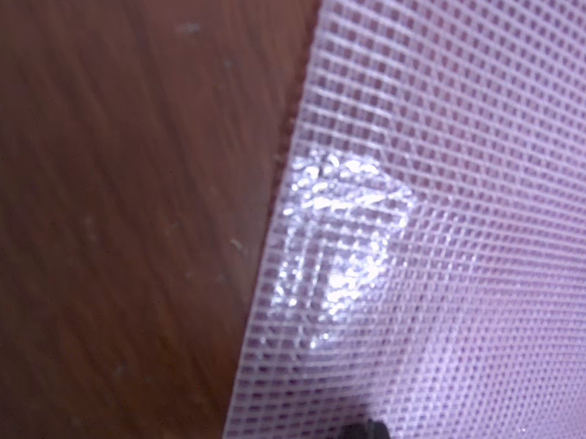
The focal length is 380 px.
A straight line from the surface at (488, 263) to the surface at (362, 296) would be 34 millimetres long.
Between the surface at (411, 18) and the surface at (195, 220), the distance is 50 millimetres.
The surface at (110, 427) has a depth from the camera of 75 millimetres.
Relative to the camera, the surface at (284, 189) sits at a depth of 69 millimetres.
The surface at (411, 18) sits 65 millimetres from the camera.
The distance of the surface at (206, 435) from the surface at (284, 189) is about 49 millimetres.
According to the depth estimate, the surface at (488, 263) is 86 millimetres from the camera.
